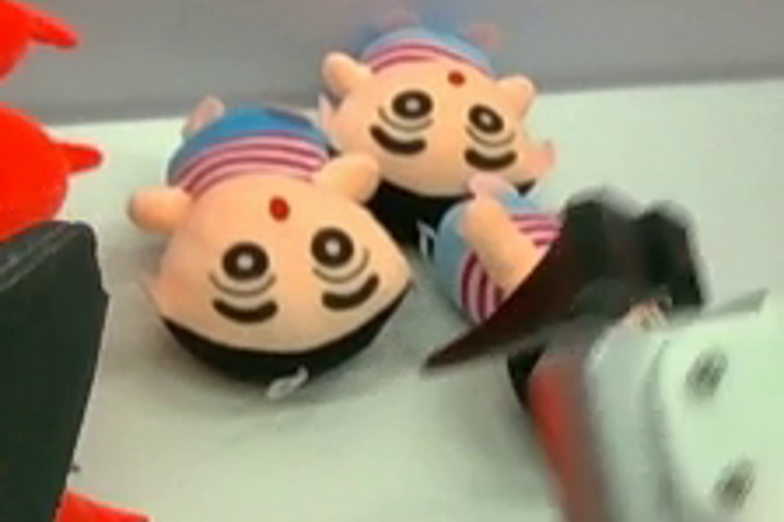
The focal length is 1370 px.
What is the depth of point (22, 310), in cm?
12.6
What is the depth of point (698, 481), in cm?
23.1
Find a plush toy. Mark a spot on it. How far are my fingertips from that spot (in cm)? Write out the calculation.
Where the fingertips would meet: pixel (473, 243), depth ≈ 14.9 cm
Plush toy: pixel (281, 282), depth ≈ 66.6 cm
Ahead = object depth - fingertip depth = 66.6 - 14.9 = 51.7 cm
Right of the fingertips ≈ -11.4 cm
Down from the fingertips ≈ 7.5 cm
Distance = √(ahead² + right² + down²) = √(51.7² + (-11.4)² + 7.5²) = 53.5 cm
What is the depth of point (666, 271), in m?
0.32
